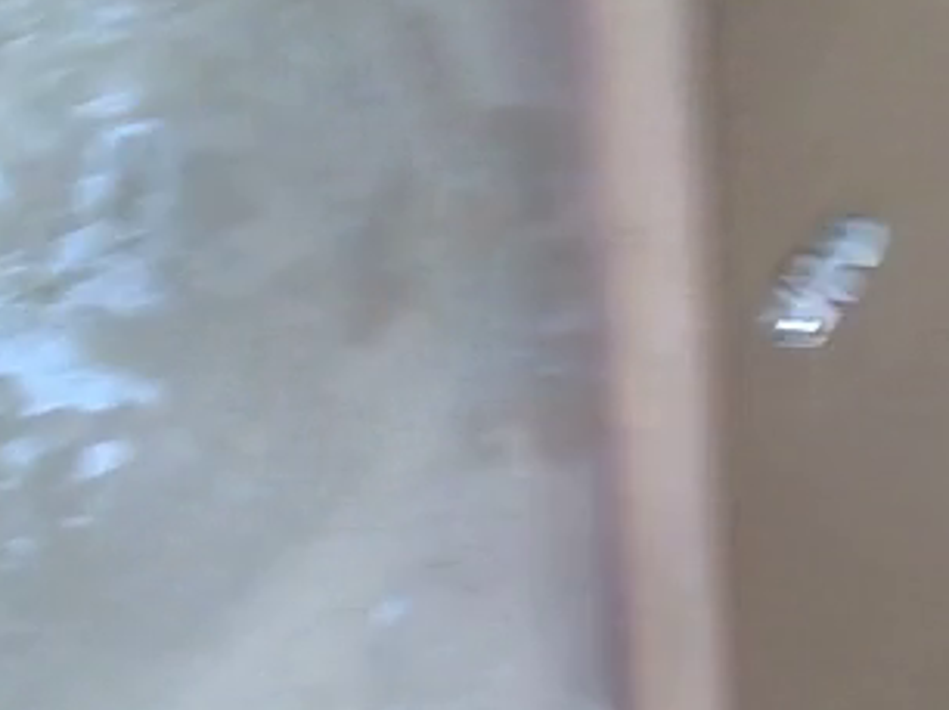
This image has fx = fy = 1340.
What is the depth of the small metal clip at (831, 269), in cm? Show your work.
True size ≈ 2.5 cm
Opposite edges: (777, 344), (867, 221)
Apparent size = √((867 - 777)² + (344 - 221)²) = 152 px
Depth = focal length × true size / apparent size = 1340 × 2.5 / 152 = 22.0 cm
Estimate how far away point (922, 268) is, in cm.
22.1
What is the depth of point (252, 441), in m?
0.217
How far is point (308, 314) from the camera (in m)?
0.212
